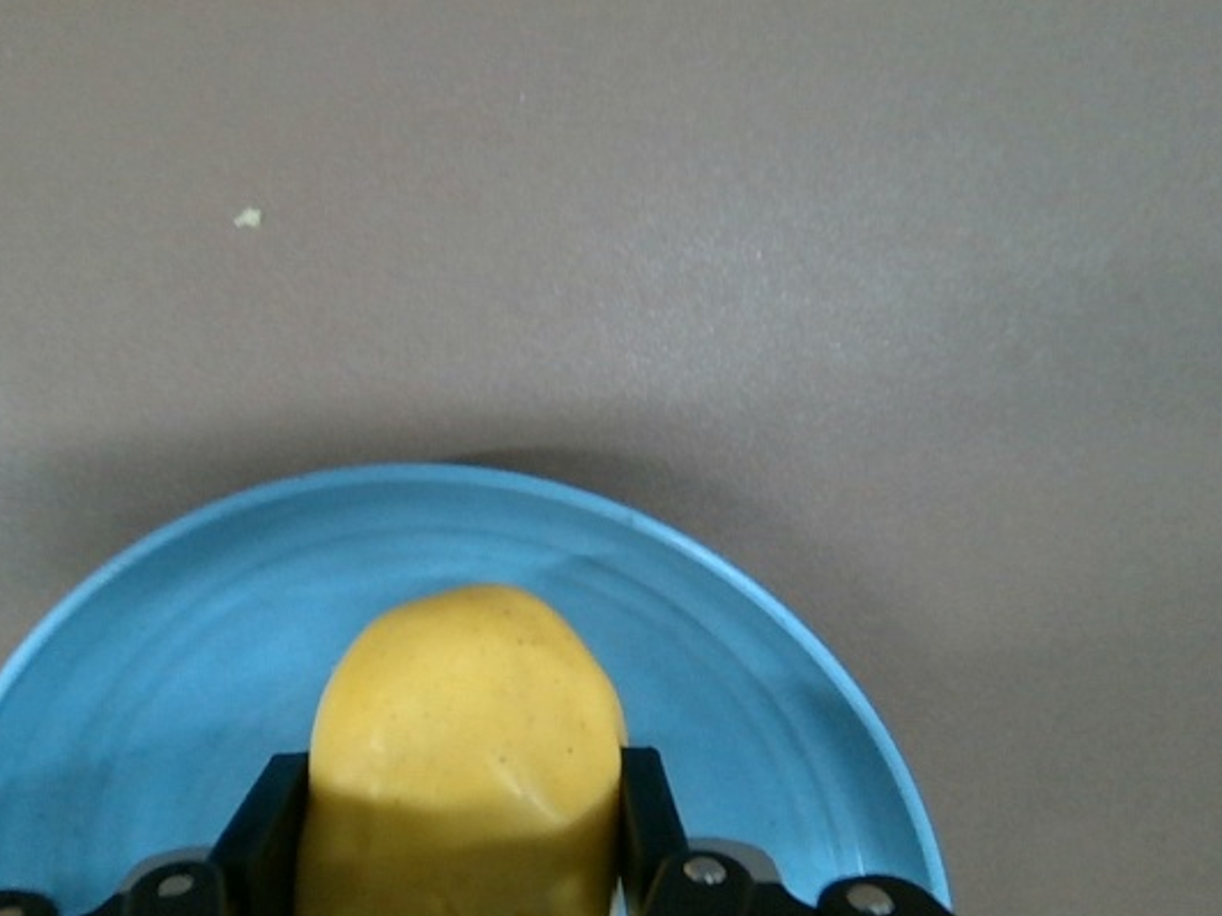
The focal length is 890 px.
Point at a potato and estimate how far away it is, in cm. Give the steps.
Location: (454, 891)
Opposite edges: (310, 798), (615, 818)
Size in the image = √((615 − 310)² + (818 − 798)²) = 306 px
Actual size ≈ 4.8 cm
Depth = focal length × actual size ÷ size in the image = 890 × 4.8 ÷ 306 = 14.0 cm
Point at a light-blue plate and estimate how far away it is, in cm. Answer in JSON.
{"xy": [116, 742], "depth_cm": 18.0}
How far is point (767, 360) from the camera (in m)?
0.178
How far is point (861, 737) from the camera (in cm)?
16.1
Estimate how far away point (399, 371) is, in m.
0.182
